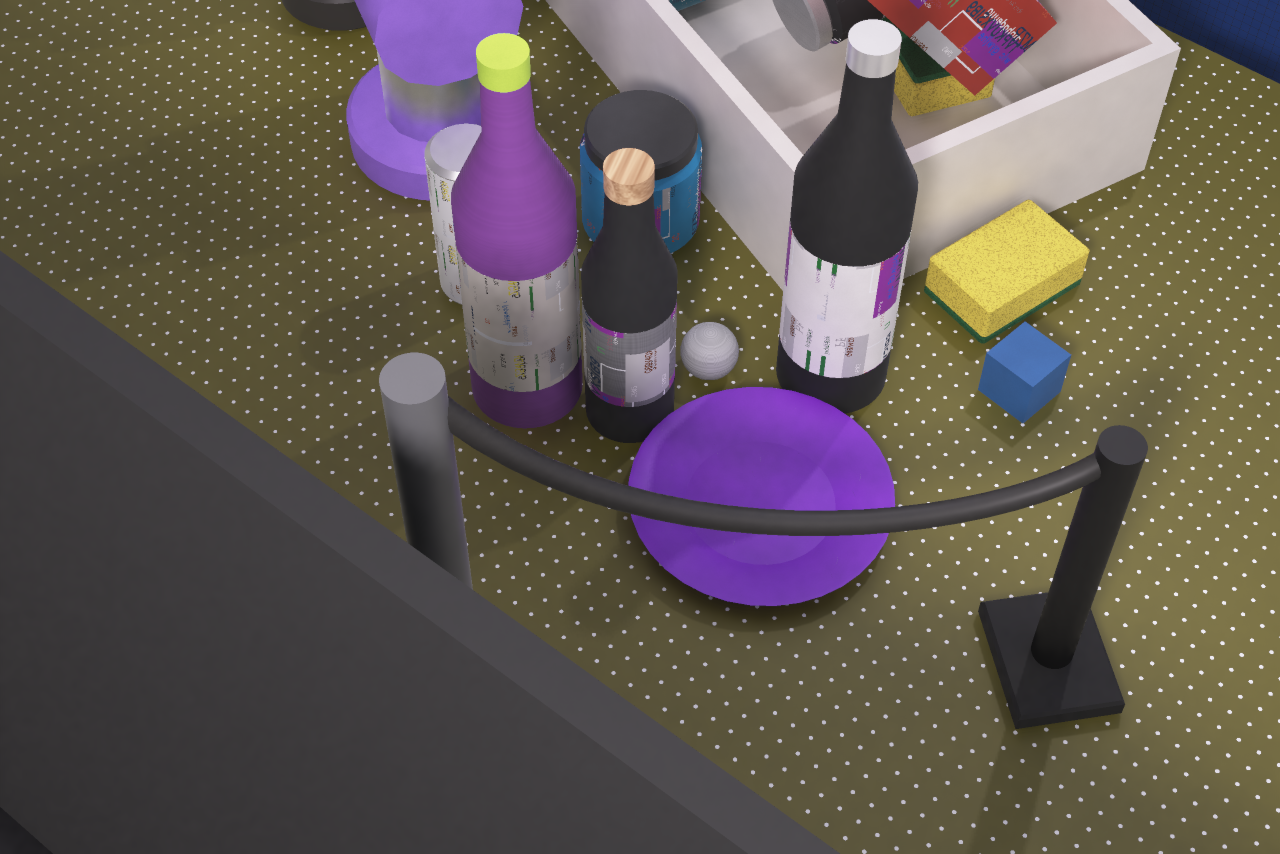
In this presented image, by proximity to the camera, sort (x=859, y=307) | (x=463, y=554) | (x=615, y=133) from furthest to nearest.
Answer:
(x=615, y=133), (x=859, y=307), (x=463, y=554)

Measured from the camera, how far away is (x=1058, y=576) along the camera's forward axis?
109.1 cm

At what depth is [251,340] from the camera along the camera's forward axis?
1.33 m

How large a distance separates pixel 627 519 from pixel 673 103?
12.00 inches

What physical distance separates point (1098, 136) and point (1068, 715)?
1.459ft

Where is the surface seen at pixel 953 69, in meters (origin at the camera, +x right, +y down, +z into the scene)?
(0.227, -0.259, 1.382)

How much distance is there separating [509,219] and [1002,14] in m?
0.44

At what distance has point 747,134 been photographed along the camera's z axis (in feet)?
4.28

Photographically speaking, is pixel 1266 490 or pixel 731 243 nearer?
pixel 1266 490

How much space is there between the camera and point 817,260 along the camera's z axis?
1.18 metres

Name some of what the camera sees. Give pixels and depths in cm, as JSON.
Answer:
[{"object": "jar", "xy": [668, 148], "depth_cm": 131.1}, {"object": "sponge", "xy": [1005, 271], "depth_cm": 132.1}]

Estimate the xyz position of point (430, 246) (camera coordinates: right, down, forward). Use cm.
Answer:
(-15.2, -13.1, 138.3)

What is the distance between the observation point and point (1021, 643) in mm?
1168

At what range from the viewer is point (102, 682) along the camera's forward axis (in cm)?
115.4

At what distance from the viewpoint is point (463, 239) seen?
1.16 metres

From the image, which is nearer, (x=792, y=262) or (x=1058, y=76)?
(x=792, y=262)

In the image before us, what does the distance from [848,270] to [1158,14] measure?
2.277ft

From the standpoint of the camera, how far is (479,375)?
49.60 inches
